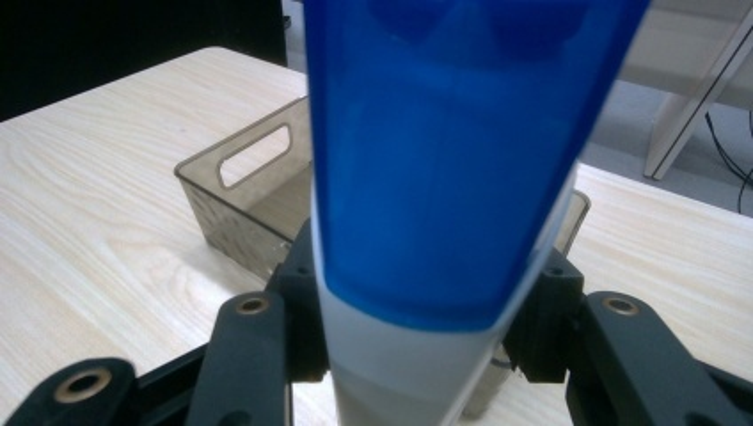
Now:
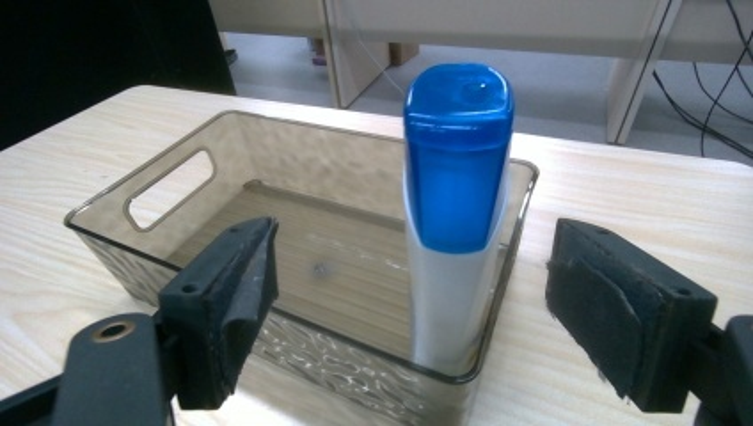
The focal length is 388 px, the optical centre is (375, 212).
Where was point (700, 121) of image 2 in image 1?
[743, 171]
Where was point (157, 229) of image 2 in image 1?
[236, 190]
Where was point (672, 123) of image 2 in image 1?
[714, 168]
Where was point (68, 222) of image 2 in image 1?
[177, 172]
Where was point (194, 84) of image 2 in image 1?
[251, 47]
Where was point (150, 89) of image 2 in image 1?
[223, 52]
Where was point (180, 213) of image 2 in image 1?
[256, 179]
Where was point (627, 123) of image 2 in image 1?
[668, 160]
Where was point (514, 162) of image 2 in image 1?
[568, 191]
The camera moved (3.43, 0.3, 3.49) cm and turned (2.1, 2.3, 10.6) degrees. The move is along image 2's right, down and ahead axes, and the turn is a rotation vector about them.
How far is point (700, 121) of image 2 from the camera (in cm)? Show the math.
In image 1: (743, 171)
Lens distortion: small
Corrected for the turn = (743, 171) rotated by (-2.1, -2.3, -10.6) degrees = (701, 124)
Shift in y = 124 - 121 = 3 px, too small to triangulate
Depth by eye ~ 140.3 cm
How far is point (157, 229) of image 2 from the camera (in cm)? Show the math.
In image 1: (236, 190)
Lens distortion: small
Corrected for the turn = (236, 190) rotated by (-2.1, -2.3, -10.6) degrees = (218, 232)
Shift in x = 218 - 157 = 61 px
Pixels from centre = 218 - 375 = -157 px
Depth = (focal length * move right - pixels from centre * move ahead) / shift = (388 * 3.43 - (-157) * 3.49) / 61 = (1330.84 - (-547.93)) / 61 = 1878.77 / 61 = 30.8 cm
